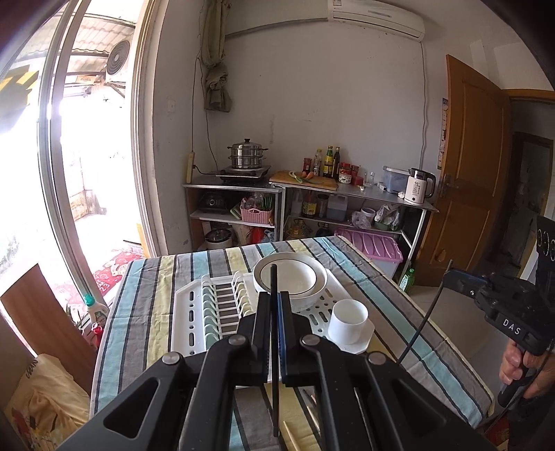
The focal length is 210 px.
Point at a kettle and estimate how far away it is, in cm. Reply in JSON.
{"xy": [418, 186], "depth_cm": 113.8}
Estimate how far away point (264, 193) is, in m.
1.469
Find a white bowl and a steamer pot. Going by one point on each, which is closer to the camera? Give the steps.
White bowl: pixel (290, 281), depth ~ 46.2 cm
Steamer pot: pixel (247, 158), depth ~ 144.9 cm
Comparison: 46.2 < 144.9
Closer: white bowl
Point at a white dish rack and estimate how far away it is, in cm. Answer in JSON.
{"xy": [189, 312], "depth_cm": 42.1}
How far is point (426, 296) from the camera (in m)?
1.459
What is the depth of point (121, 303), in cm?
41.7
